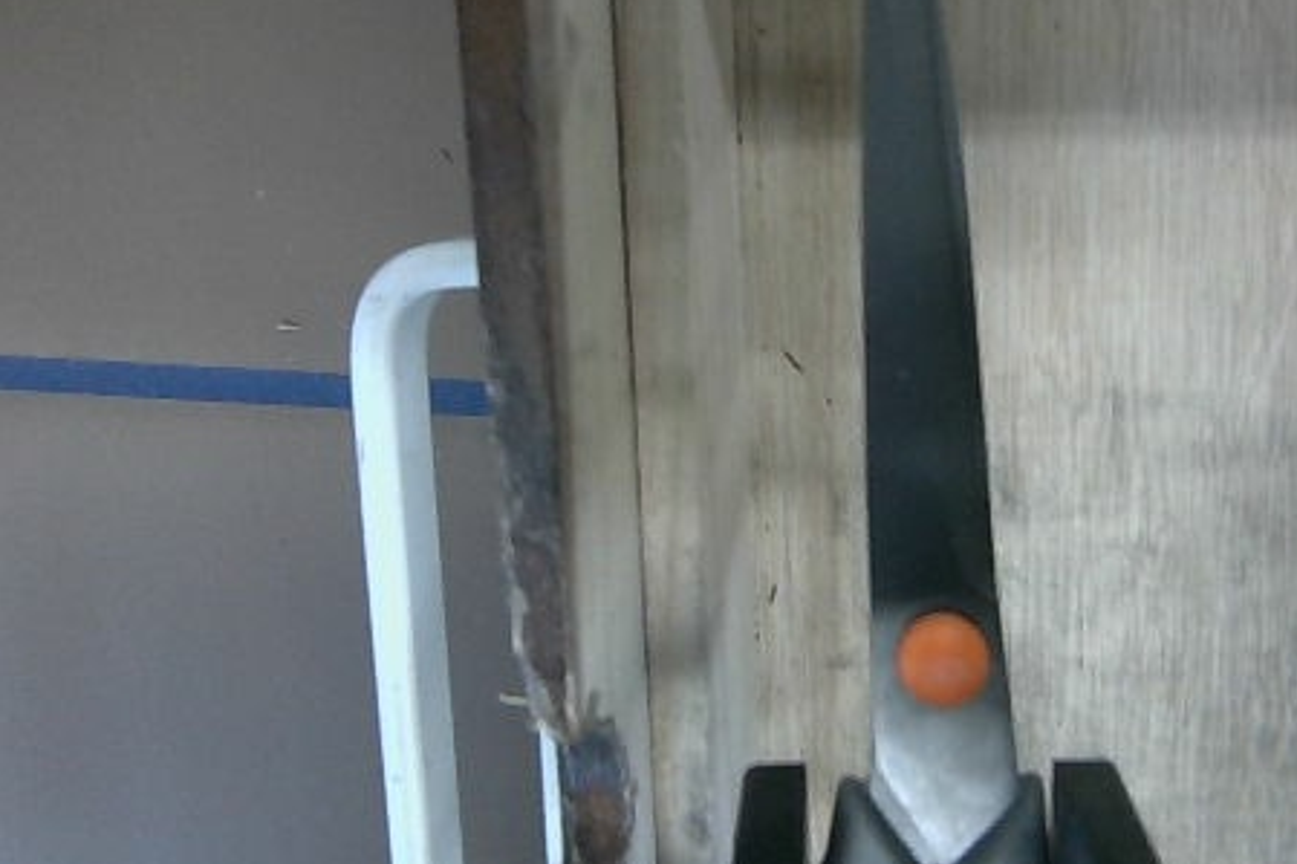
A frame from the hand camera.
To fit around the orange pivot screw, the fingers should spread 1.0 centimeters.
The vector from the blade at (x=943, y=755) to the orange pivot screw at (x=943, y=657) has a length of 1.1 centimeters.
